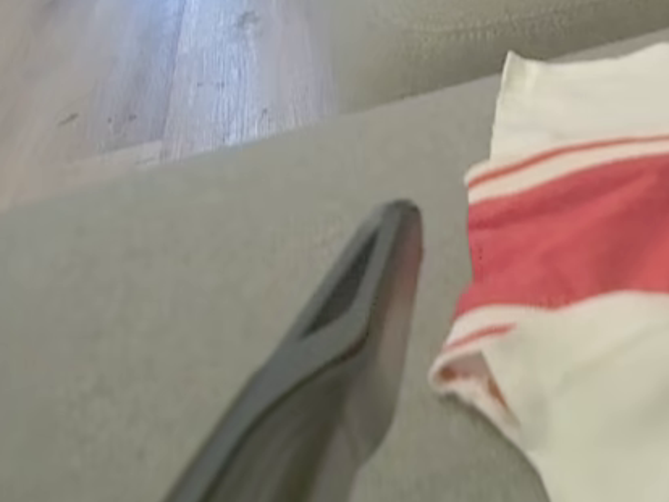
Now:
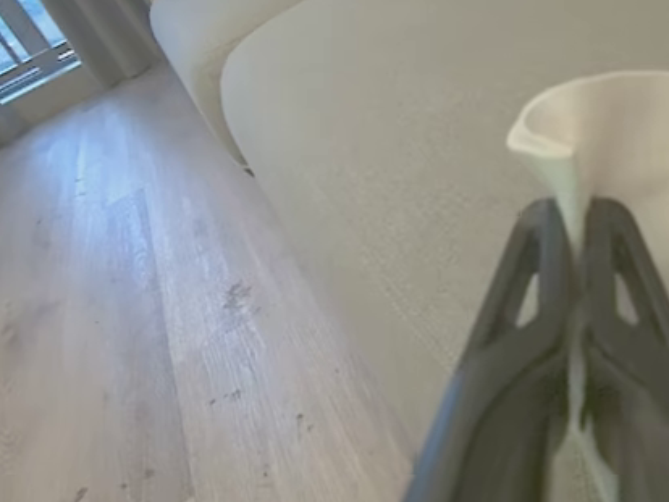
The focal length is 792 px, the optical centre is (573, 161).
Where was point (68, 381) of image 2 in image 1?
[88, 43]
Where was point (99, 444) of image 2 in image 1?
[99, 89]
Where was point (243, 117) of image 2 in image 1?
out of view
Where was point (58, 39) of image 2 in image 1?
out of view
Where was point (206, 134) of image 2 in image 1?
out of view
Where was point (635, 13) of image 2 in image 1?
out of view
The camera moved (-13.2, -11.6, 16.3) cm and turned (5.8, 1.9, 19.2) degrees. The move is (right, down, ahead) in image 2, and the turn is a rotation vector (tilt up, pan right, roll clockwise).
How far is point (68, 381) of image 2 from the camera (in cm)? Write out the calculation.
Same point in image 1: (88, 43)
Lens distortion: too large to triangulate
Depth ≈ 123.8 cm
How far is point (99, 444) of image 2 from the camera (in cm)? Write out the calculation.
Same point in image 1: (99, 89)
Lens distortion: too large to triangulate
Depth ≈ 105.9 cm
